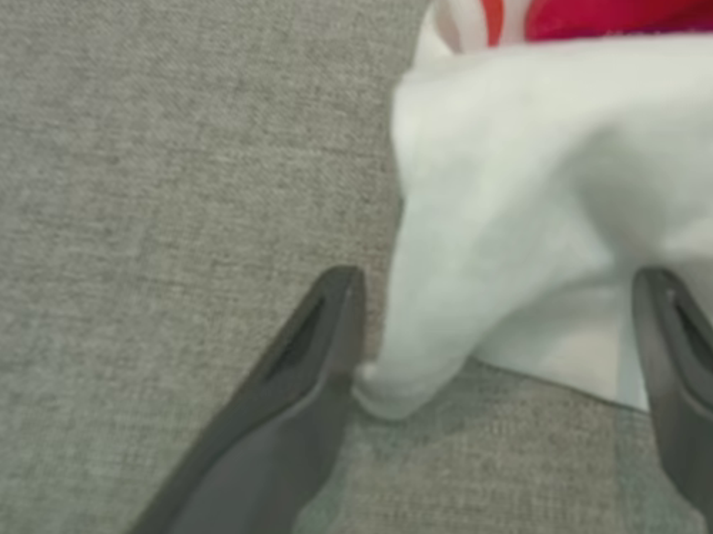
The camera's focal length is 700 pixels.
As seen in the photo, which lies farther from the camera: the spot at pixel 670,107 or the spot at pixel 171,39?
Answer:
The spot at pixel 171,39
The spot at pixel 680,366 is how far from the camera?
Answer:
7.8 cm
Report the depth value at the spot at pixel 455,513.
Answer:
9.7 cm
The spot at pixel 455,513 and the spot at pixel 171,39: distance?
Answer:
10.1 cm
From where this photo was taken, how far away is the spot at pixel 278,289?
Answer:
11.2 cm
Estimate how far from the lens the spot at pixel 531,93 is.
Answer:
7.7 cm
